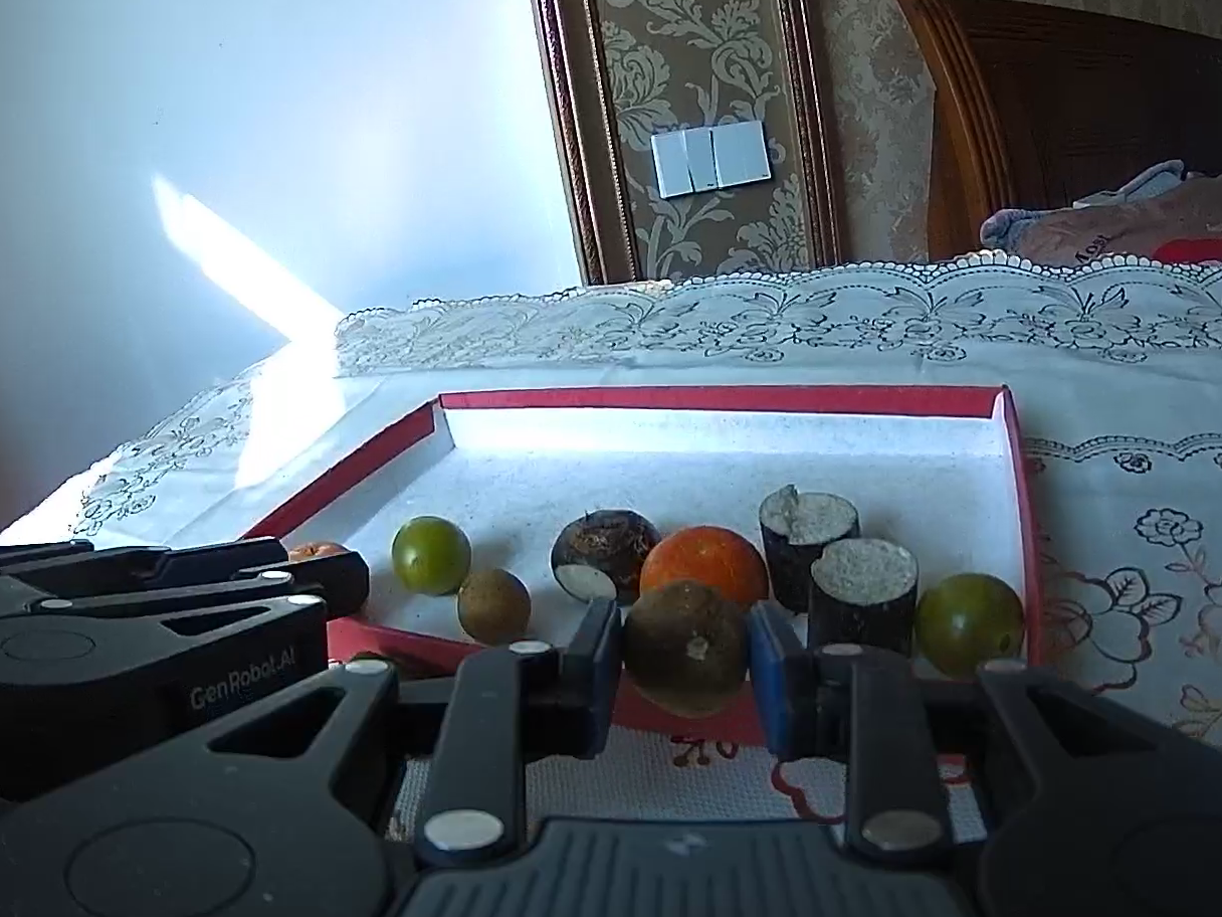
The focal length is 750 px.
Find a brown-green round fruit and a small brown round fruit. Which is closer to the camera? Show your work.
Brown-green round fruit: at (970, 619), depth ≈ 20.2 cm
Small brown round fruit: at (495, 605), depth ≈ 25.3 cm
Depths: 20.2 < 25.3
Closer: brown-green round fruit
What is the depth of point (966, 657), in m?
0.201
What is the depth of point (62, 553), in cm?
15.3
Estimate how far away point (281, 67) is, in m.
0.797
